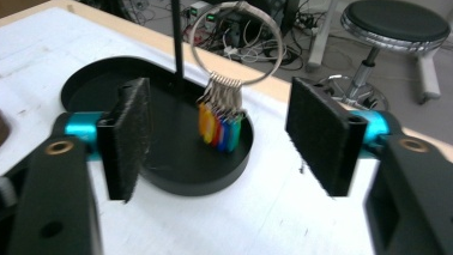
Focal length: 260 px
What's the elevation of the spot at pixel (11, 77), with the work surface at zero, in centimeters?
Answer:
0.0 cm
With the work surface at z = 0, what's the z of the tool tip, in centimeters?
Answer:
19.1 cm
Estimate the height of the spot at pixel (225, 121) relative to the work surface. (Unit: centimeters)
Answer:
5.7 cm
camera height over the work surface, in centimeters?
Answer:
27.5 cm
